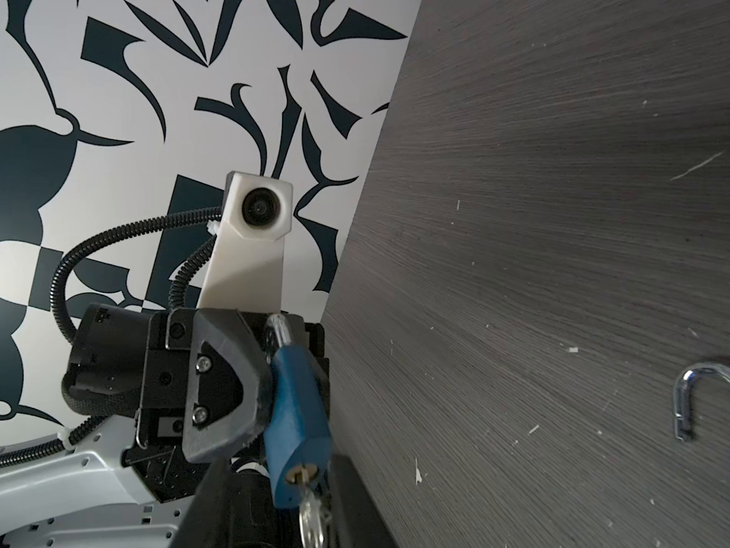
The distance between the lens and the spot at (204, 129) is 0.57 meters.
The vector from the spot at (52, 321) to the silver key at (313, 522) has a length of 0.68 meters.
In camera coordinates, the silver key at (313, 522) has a depth of 0.07 meters.
Of the spot at (50, 8) and the spot at (546, 169), the one sitting further away is the spot at (50, 8).
Straight-line distance, the spot at (487, 182) to the spot at (288, 87): 0.39 meters.
Checking the spot at (120, 18) against the spot at (487, 182), the farther from the camera turns out to be the spot at (120, 18).
From the look of it, the spot at (52, 321) is 0.54 meters from the camera.
The distance from the camera to the spot at (288, 87) is 0.61 meters.
